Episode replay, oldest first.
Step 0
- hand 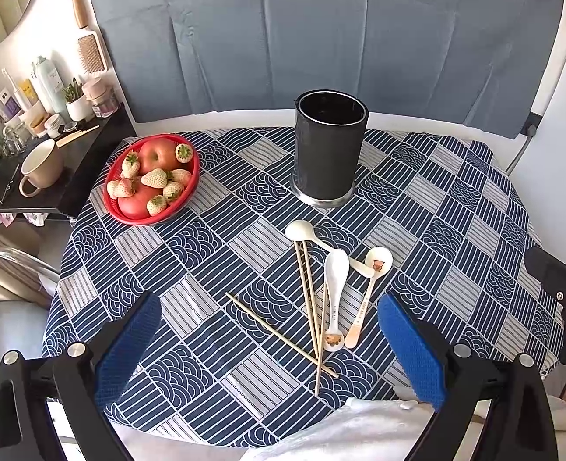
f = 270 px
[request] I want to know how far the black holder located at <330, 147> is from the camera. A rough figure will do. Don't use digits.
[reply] three hundred fifty-four millimetres
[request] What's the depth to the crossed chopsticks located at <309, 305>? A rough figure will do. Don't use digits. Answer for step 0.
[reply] three hundred fifty-eight millimetres
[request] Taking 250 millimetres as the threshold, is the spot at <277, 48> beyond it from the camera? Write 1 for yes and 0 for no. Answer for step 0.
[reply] 1
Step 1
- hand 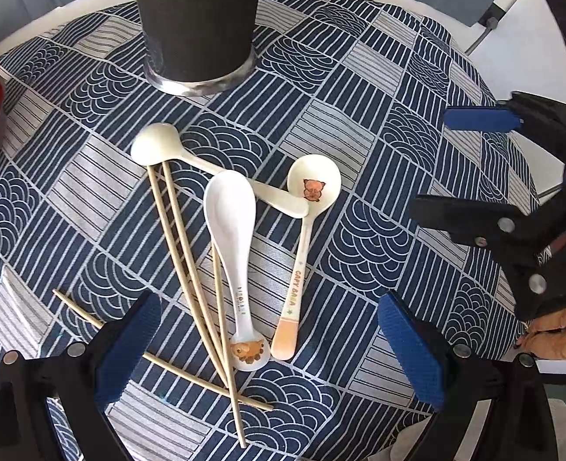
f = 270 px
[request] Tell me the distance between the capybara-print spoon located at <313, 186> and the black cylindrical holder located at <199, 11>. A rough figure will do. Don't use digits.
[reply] one hundred sixty-three millimetres
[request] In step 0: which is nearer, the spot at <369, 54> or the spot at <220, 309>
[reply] the spot at <220, 309>
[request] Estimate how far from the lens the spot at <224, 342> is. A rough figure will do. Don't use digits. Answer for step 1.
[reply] one hundred seventy millimetres
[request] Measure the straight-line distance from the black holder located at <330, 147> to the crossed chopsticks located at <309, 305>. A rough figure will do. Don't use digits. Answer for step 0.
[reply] two hundred seventeen millimetres
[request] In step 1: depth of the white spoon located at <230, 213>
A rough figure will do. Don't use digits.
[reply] one hundred eighty-three millimetres
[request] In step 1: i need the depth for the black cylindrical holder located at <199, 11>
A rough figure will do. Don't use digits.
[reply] one hundred thirty-six millimetres
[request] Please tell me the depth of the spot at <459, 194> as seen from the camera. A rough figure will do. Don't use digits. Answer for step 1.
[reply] two hundred fifty-seven millimetres
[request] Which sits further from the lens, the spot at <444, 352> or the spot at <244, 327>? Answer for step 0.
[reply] the spot at <244, 327>
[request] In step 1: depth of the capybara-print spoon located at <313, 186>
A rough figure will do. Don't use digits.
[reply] two hundred thirteen millimetres
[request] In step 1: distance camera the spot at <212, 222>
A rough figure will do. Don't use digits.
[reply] one hundred seventy-nine millimetres
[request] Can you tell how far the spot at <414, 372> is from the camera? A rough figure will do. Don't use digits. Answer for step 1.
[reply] seventy-six millimetres
